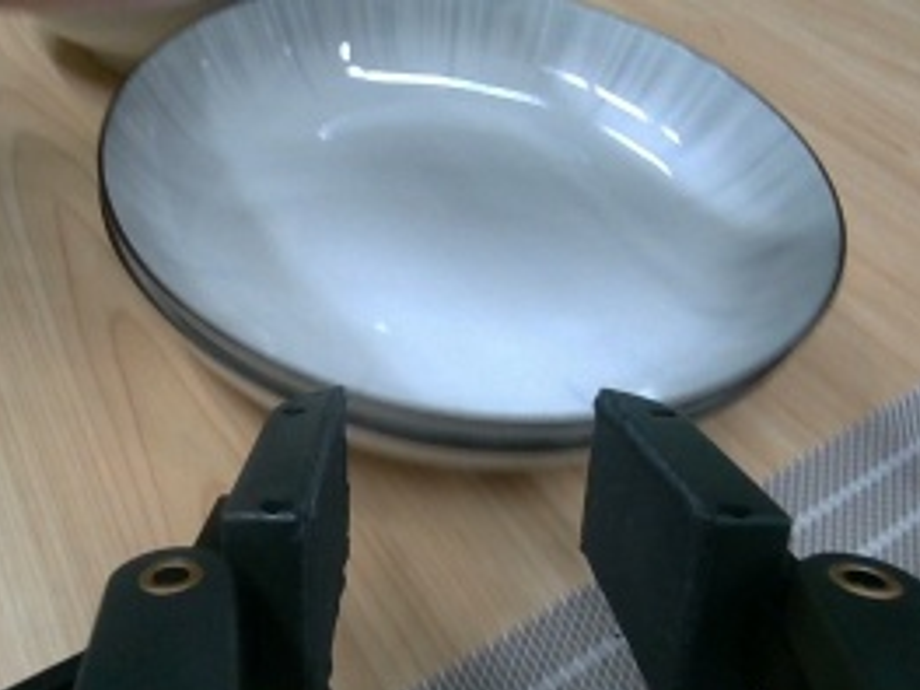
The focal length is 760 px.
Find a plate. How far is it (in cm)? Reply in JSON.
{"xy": [463, 204], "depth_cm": 22.0}
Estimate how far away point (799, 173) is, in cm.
19.6
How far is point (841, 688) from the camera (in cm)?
5.9
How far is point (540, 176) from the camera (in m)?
0.228
